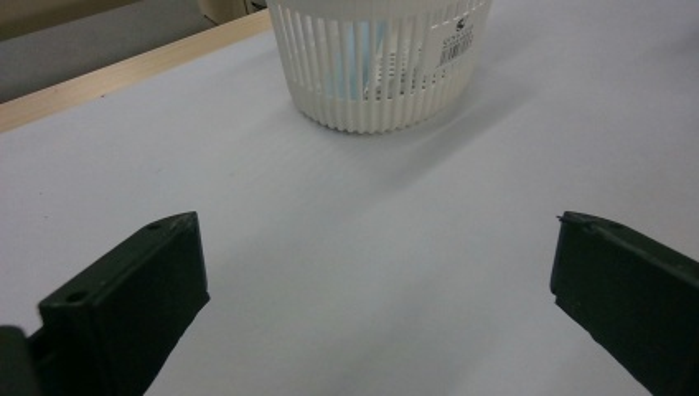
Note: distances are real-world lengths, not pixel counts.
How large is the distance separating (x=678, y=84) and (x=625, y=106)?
5.6 centimetres

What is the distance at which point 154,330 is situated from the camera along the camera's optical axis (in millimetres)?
69

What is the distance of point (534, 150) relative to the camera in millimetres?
243

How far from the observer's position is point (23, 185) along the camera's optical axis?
0.795 feet

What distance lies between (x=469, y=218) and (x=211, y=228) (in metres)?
0.152

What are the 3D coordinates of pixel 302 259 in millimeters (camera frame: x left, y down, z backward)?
(26, 34, -197)

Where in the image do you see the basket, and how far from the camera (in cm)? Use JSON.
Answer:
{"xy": [383, 66], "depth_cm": 20.8}

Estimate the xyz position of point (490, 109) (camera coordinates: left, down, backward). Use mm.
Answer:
(-108, -68, -273)

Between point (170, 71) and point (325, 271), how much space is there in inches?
10.05

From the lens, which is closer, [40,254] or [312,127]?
[40,254]

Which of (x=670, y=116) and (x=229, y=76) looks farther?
(x=229, y=76)

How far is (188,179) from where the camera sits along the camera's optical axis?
0.789 feet

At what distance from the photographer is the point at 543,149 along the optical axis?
0.800 ft

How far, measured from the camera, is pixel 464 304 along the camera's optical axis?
6.97 inches

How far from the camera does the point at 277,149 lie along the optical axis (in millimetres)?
256

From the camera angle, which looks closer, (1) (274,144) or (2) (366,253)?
(2) (366,253)

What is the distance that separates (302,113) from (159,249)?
0.219 metres

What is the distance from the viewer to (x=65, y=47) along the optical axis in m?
1.821
